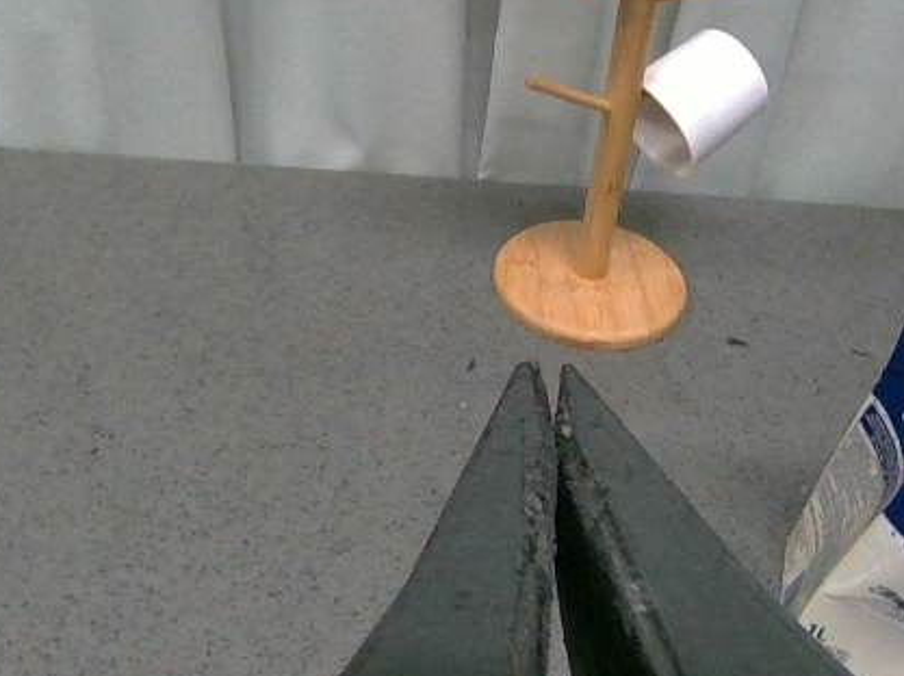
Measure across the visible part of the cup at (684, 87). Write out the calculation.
Physical span ~ 6.2 cm
Edges: (659, 59), (728, 137)
Span in pixels = sqrt((728 - 659)**2 + (137 - 59)**2) = 104 px
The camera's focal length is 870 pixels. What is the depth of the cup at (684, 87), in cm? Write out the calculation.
Depth = focal length * physical span / span in pixels = 870 * 6.2 / 104 = 51.9 cm
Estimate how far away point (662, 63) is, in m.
0.522
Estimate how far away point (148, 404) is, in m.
0.480
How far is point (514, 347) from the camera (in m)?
0.539
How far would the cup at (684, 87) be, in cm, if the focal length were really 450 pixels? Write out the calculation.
Depth = focal length * physical span / span in pixels = 450 * 6.2 / 104 = 26.8 cm
